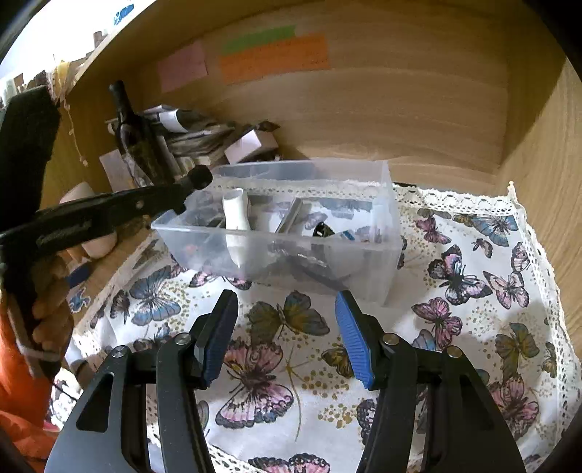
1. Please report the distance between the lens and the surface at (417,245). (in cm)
approx. 23.5 centimeters
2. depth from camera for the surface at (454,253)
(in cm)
approx. 21.0 centimeters
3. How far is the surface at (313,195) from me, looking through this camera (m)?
approx. 0.347 meters
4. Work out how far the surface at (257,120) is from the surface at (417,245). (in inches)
approx. 13.7 inches
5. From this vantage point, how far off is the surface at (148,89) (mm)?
approx. 383 millimeters
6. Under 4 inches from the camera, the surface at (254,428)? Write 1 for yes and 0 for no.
0
